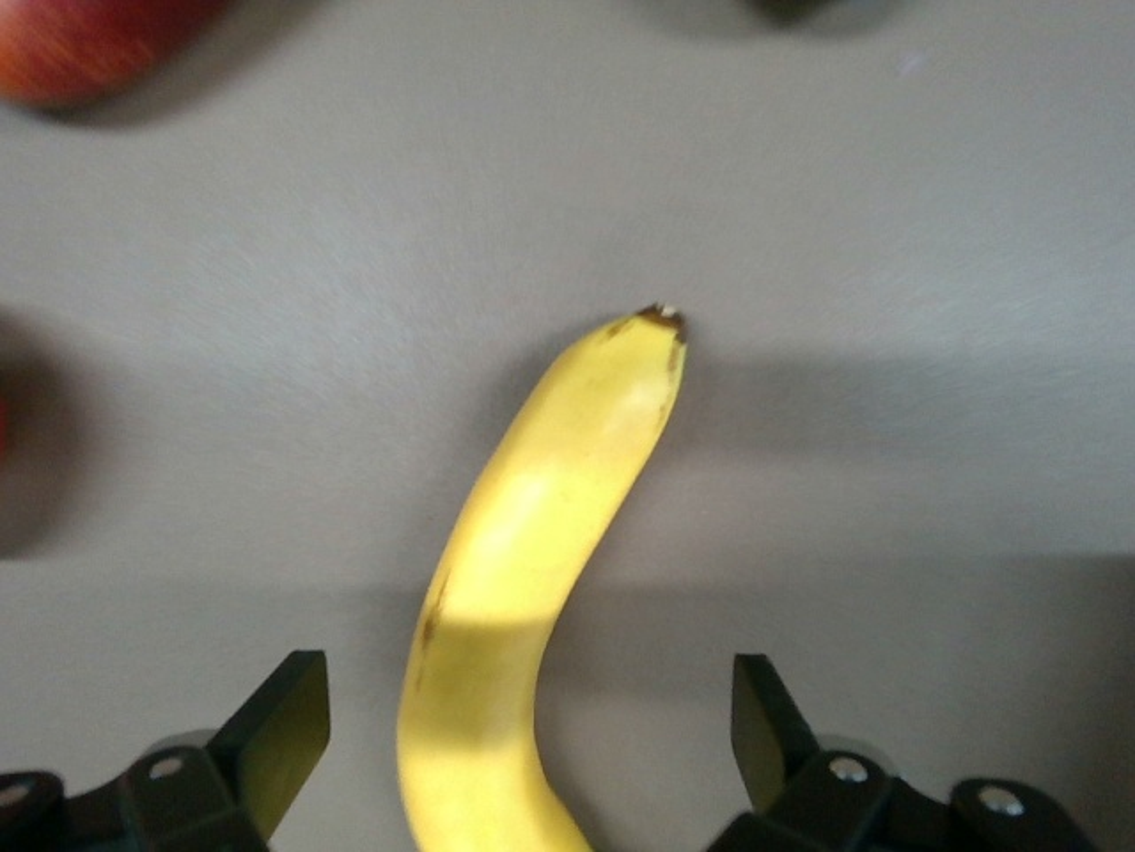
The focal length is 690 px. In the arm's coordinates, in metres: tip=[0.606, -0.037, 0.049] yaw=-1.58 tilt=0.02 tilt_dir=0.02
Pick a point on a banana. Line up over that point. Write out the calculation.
Banana: pixel (545, 497)
Where the gripper would land: (534, 664)
Offset right in the picture ~ 0.004 m
Offset up in the picture ~ 0.045 m
Picture right, in the arm's axes = (cos(yaw), sin(yaw)) = (cos(-1.58), sin(-1.58)) = (-0.009, -1.000)
Picture up, in the arm's axes = (-sin(yaw), cos(yaw)) = (1.000, -0.009)
Move = offset right * picture right + offset up * picture up = 0.004 * (-0.009, -1.000) + 0.045 * (1.000, -0.009) = (0.045, -0.004) m
New position = tip + move = (0.606, -0.037) + (0.045, -0.004) = (0.651, -0.041) m
Length of the move = sqrt(0.045**2 + (-0.004)**2) = 0.045 m
Lined up to begin with (within 0.02 m)? 0.045 >= 0.02, so no
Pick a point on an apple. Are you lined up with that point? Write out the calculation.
Apple: pixel (68, 52)
Where the gripper would land: (534, 664)
Offset right in the picture ~ -0.110 m
Offset up in the picture ~ 0.157 m
Picture right, in the arm's axes = (cos(yaw), sin(yaw)) = (cos(-1.58), sin(-1.58)) = (-0.009, -1.000)
Picture up, in the arm's axes = (-sin(yaw), cos(yaw)) = (1.000, -0.009)
Move = offset right * picture right + offset up * picture up = -0.110 * (-0.009, -1.000) + 0.157 * (1.000, -0.009) = (0.158, 0.109) m
New position = tip + move = (0.606, -0.037) + (0.158, 0.109) = (0.764, 0.072) m
Length of the move = sqrt(0.158**2 + 0.109**2) = 0.192 m
Lined up (within 0.02 m)? 0.192 >= 0.02, so no
